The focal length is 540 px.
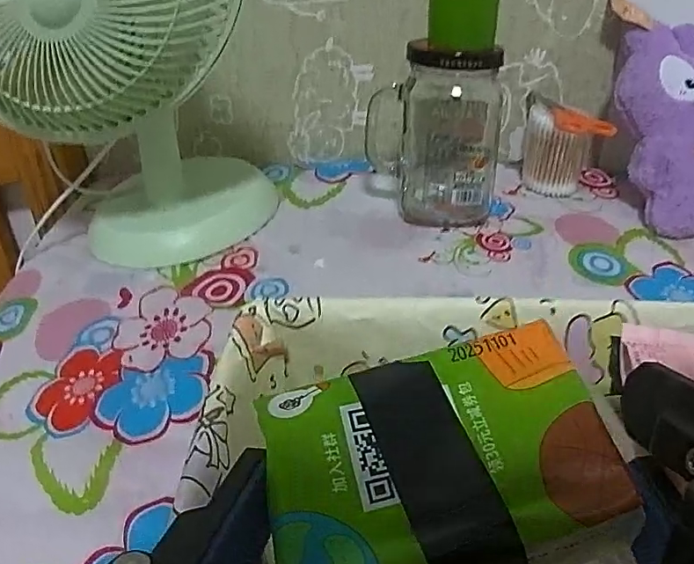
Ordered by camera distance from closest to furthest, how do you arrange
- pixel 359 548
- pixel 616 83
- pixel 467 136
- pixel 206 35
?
pixel 359 548 → pixel 206 35 → pixel 467 136 → pixel 616 83

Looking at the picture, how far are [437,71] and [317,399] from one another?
309 mm

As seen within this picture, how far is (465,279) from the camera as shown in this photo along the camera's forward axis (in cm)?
36.7

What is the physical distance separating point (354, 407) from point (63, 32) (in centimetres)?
28.2

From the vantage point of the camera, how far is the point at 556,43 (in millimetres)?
465

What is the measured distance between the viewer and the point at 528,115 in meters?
0.46

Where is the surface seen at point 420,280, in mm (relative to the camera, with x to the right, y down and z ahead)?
(50, -1, 367)

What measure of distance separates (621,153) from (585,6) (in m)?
0.15

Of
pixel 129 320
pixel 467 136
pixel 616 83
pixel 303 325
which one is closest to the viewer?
pixel 303 325

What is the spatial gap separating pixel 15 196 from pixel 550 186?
596mm

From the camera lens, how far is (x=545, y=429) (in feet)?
0.33

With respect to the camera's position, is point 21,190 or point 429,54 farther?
point 21,190

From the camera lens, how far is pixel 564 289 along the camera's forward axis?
0.35 meters

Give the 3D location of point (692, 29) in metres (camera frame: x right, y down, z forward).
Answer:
(0.330, -0.263, 0.417)

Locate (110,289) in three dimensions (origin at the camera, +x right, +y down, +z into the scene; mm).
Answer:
(-178, 3, 378)

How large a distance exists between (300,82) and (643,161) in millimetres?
328

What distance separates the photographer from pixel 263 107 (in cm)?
51.9

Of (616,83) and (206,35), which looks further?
(616,83)

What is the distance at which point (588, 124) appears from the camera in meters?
0.41

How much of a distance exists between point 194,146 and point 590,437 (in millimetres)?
522

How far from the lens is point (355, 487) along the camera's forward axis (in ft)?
0.32

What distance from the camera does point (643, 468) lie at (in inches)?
3.55

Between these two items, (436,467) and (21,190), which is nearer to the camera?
(436,467)
